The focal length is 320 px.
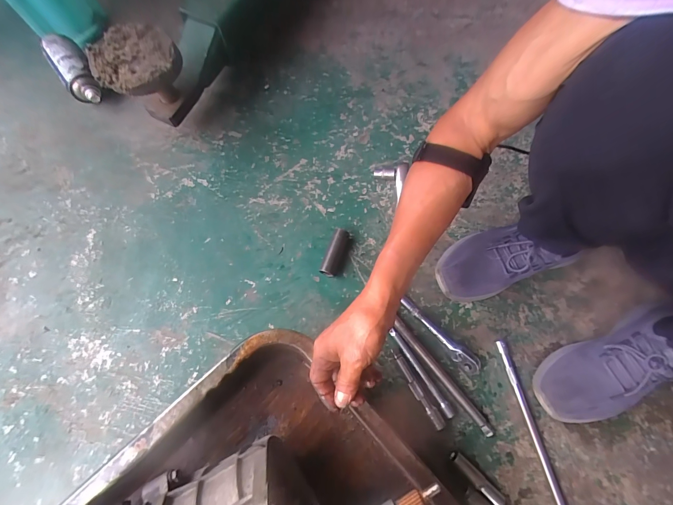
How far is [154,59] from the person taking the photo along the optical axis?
18.48 inches

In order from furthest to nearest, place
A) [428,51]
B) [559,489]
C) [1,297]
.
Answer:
[428,51] > [1,297] > [559,489]

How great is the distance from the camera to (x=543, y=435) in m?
0.468

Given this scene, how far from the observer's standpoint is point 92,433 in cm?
45.4

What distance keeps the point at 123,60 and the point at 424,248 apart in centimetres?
50.4

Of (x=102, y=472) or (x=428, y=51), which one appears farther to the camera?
(x=428, y=51)

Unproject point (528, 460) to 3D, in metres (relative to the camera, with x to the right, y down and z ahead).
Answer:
(0.276, 0.297, 0.456)

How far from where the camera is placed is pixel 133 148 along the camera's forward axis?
1.961 feet

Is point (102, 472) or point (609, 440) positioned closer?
point (102, 472)

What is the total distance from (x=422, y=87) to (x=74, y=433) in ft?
2.820

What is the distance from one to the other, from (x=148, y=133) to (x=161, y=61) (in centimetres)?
17.8

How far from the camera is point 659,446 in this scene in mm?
464

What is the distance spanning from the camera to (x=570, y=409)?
17.61 inches

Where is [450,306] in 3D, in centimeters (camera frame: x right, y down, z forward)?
(18.7, 8.9, 52.3)

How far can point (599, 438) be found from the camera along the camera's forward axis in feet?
1.530

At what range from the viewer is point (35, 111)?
0.617 meters

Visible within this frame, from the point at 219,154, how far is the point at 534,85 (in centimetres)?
52.1

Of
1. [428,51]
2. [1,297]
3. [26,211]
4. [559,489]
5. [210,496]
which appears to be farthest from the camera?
[428,51]

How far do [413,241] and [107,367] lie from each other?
1.608 feet

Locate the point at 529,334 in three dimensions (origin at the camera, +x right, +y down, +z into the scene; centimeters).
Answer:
(31.1, 13.2, 51.3)

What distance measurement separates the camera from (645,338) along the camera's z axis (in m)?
0.432

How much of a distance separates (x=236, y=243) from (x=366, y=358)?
1.087 feet

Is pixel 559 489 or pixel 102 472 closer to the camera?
pixel 102 472
